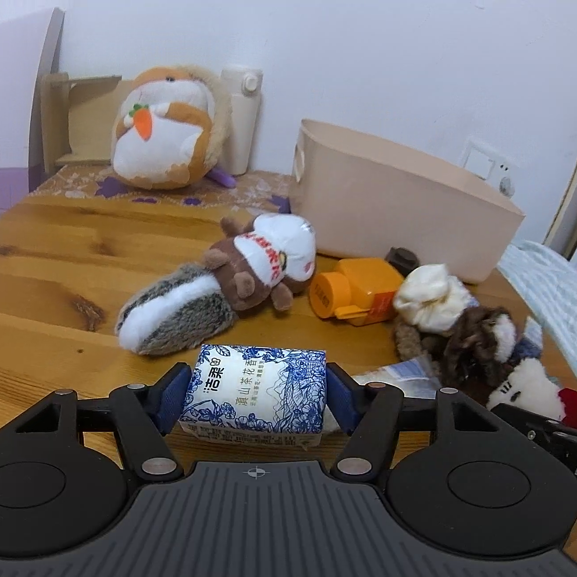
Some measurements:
In the real world, how wide is the blue-and-white floral tissue pack seen at (258, 395)?
1) 2.2 inches
2) 8.0 inches
3) 5.2 inches
4) 3.4 inches
1
Compare the depth of the small plush toy seen at (172, 123) and the blue-and-white floral tissue pack seen at (258, 395). Which is farther?
1) the small plush toy
2) the blue-and-white floral tissue pack
1
How far is the blue-and-white floral tissue pack seen at (258, 395) from the orange bottle seen at (357, 293)?
1) 2.9 inches
2) 1.5 inches
3) 6.0 inches
3
